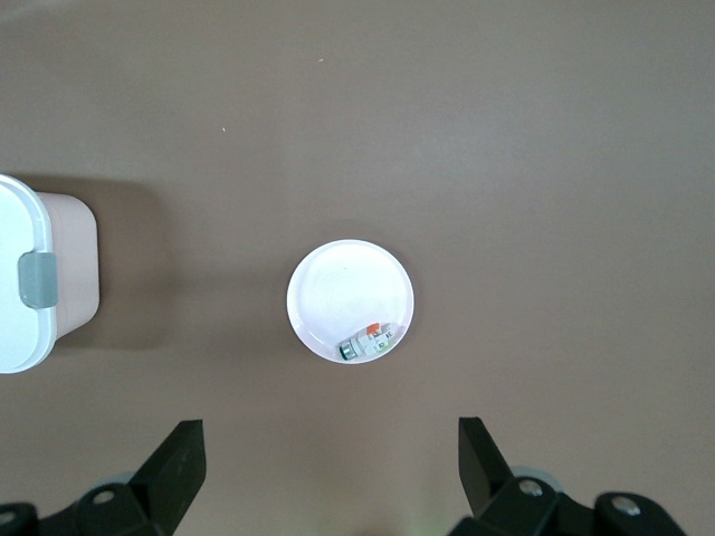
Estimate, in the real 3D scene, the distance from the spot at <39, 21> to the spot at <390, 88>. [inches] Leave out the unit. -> 19.5
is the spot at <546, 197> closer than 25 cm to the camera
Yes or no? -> no
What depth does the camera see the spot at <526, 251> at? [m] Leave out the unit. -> 0.622
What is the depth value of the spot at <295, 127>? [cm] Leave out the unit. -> 60.7
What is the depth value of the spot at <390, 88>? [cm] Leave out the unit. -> 59.5
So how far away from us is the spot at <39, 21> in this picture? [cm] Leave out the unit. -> 59.7
